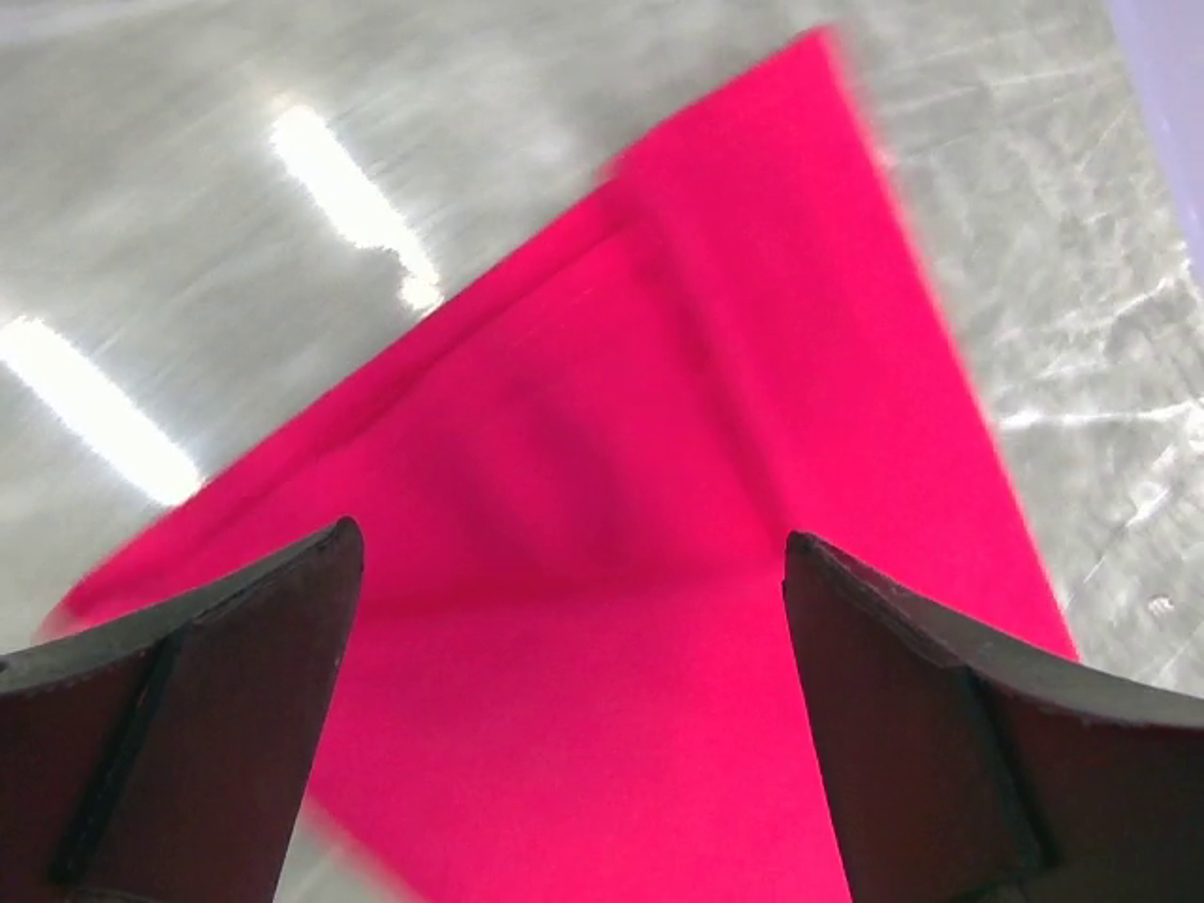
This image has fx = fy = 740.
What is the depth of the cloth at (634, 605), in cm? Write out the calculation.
True size ≈ 31.8 cm
Edge pixels: (348, 832), (953, 354)
Size in the image = √((953 - 348)² + (832 - 354)²) = 771 px
Distance = focal length · true size / size in the image = 740 · 31.8 / 771 = 30.5 cm
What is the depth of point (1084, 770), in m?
0.056
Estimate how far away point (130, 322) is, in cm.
22.5
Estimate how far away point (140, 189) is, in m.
0.218
